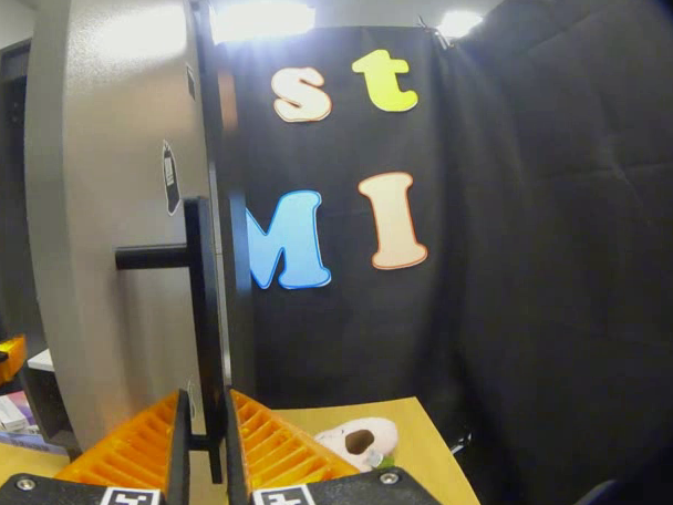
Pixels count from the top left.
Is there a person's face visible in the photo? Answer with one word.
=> No
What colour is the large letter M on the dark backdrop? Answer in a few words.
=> Light blue
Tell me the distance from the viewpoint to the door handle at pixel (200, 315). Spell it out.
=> Twelve centimetres
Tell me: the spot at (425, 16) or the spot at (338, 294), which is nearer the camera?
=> The spot at (338, 294)
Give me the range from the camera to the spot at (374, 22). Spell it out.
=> One hundred twenty-one centimetres
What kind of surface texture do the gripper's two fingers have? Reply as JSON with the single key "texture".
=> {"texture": "ribbed"}
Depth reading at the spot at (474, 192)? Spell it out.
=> One hundred centimetres
